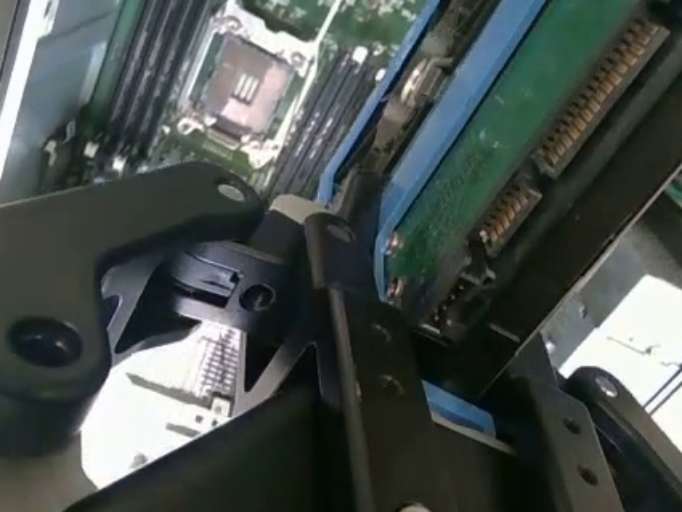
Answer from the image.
<question>What's the as-the-crow-flies distance from the spot at pixel x=124, y=501 to the spot at pixel x=371, y=469? I need it in centimetres. Format: JSON</question>
<answer>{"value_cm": 2.5}</answer>
<question>Which one is farther, camera-wise: the spot at pixel x=169, y=475 or the spot at pixel x=283, y=52? Format: JSON</question>
<answer>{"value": "spot at pixel x=283, y=52"}</answer>
<question>What's farther from the viewpoint: the spot at pixel x=124, y=501 or the spot at pixel x=289, y=113? Format: JSON</question>
<answer>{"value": "spot at pixel x=289, y=113"}</answer>
<question>Which would the camera see as farther away: the spot at pixel x=371, y=469 or the spot at pixel x=564, y=119? Format: JSON</question>
<answer>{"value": "spot at pixel x=564, y=119"}</answer>
<question>please estimate depth for the spot at pixel x=342, y=471
I need it in centimetres. Format: JSON</question>
<answer>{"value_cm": 7.1}</answer>
<question>How far is it from the spot at pixel x=342, y=471 over to the spot at pixel x=283, y=52? I need it in centimetres. Format: JSON</question>
<answer>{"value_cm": 40.0}</answer>
<question>Work out how far the spot at pixel x=564, y=119 is from the spot at pixel x=289, y=113. I need it in centimetres. Format: JSON</question>
<answer>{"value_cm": 38.2}</answer>
